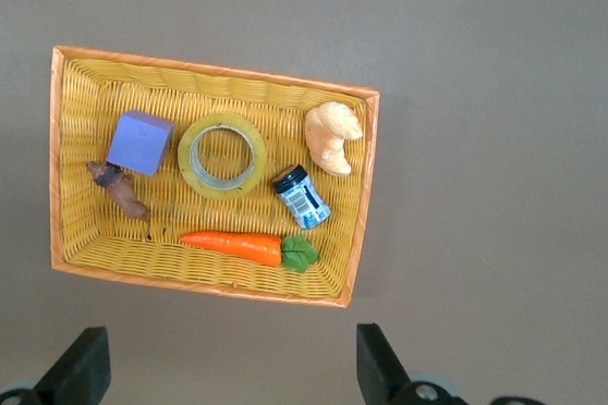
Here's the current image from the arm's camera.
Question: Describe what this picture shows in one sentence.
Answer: A yellow wicker basket on a plain grey surface holds a purple block, a roll of tape, a small brown animal figure, a carrot with a green top, a small dark-lidded container and a croissant-shaped item, with two dark gripper fingers at the bottom edge.

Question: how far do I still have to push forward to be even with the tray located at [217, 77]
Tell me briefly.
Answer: 36.1 cm from the fingertips.

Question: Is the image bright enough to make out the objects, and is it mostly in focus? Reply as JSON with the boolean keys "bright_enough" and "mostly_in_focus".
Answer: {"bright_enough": true, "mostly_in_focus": true}

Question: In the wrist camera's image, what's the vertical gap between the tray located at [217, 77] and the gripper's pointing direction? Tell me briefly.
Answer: I'd say 13.9 cm up.

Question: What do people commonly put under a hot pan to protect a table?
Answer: A trivet

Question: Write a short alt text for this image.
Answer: Assorted small items in a wicker basket, seen from above with a gripper at the edge.

